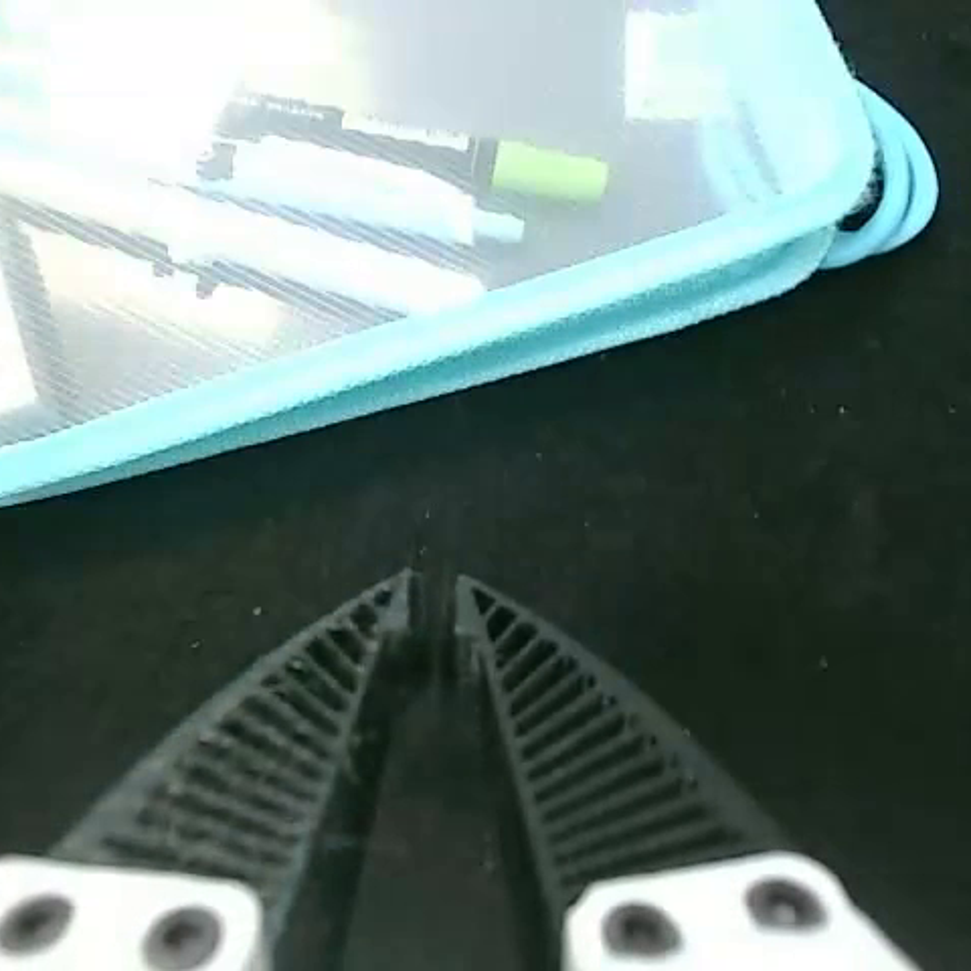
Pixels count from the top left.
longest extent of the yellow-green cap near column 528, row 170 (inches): 1.0
